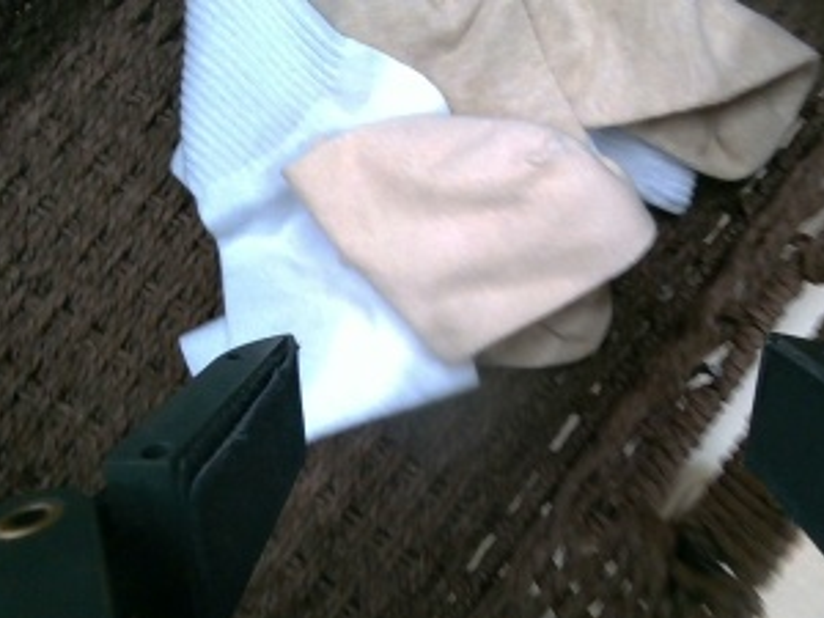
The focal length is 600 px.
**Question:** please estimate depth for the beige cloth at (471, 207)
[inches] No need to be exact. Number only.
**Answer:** 7

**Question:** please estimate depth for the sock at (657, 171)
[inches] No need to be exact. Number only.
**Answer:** 8

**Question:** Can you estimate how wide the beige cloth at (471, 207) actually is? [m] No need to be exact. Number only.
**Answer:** 0.07

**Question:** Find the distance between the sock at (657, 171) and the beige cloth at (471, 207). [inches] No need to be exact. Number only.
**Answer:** 3

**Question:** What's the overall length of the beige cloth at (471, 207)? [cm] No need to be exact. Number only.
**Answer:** 10

